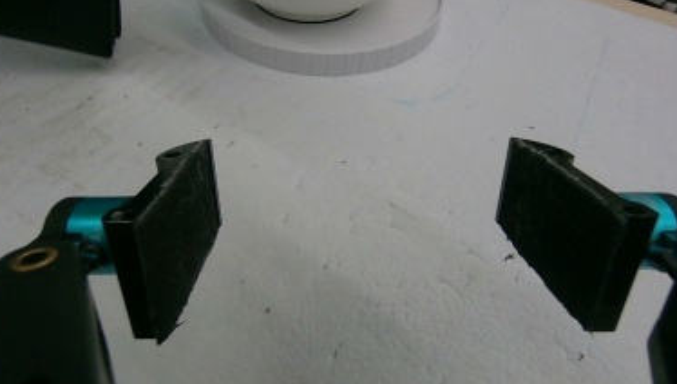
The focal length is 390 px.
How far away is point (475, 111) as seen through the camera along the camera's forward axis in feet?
0.716

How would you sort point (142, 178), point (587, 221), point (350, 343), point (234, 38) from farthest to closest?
point (234, 38) > point (142, 178) > point (350, 343) > point (587, 221)

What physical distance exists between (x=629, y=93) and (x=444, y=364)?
20.7 cm

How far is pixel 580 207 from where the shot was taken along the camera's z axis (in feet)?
0.267

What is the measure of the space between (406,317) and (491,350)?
0.031 m

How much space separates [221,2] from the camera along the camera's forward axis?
0.247 m

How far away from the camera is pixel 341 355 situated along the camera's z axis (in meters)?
0.137

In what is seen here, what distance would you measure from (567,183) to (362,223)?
0.310 feet

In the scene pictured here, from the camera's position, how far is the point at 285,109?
210 millimetres

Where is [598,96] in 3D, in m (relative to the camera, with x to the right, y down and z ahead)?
(0.152, -0.056, 0.233)

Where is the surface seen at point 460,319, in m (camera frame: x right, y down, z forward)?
(0.045, 0.047, 0.148)

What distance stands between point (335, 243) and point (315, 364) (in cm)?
4.8

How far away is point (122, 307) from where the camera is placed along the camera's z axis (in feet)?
0.461

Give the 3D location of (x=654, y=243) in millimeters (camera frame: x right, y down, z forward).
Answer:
(62, 10, 78)

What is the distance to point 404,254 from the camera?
0.533 ft

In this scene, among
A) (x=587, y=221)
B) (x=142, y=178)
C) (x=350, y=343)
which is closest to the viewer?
(x=587, y=221)

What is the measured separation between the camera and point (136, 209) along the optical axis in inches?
2.83

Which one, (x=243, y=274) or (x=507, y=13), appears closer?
(x=243, y=274)

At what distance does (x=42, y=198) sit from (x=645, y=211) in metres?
0.207

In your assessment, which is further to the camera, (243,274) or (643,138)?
(643,138)

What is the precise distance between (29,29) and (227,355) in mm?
203

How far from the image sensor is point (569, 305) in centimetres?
8.6

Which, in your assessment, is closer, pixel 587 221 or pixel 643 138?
pixel 587 221
